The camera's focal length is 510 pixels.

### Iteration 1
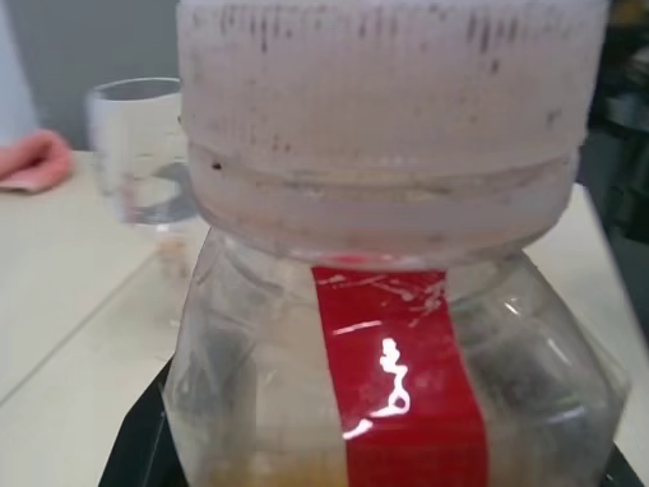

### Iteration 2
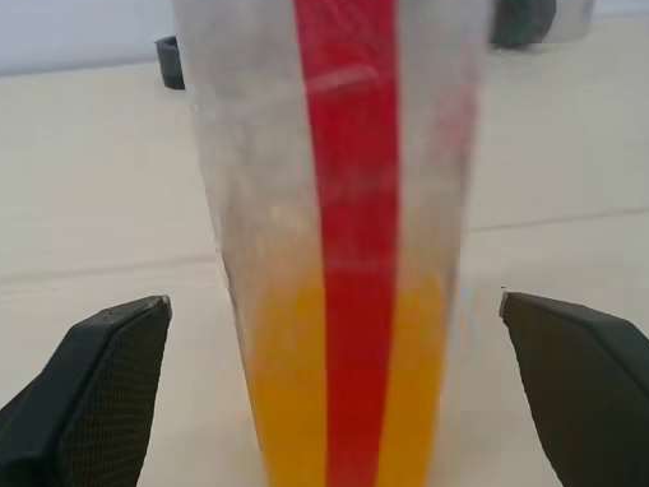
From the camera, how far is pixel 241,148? around 3.2 inches
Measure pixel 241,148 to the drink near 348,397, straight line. around 2.1 inches
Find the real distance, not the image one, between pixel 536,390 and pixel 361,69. around 2.4 inches
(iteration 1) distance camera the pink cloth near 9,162 around 22.8 inches
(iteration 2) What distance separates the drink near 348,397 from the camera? around 3.9 inches
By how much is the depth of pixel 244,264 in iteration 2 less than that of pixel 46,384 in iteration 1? 8.4 inches
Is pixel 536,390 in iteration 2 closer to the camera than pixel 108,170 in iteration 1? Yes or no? yes
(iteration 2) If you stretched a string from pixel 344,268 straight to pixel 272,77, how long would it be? around 1.3 inches
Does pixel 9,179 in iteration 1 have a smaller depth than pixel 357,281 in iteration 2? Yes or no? no
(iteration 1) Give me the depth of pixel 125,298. around 15.1 inches
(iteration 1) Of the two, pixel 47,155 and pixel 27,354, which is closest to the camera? pixel 27,354
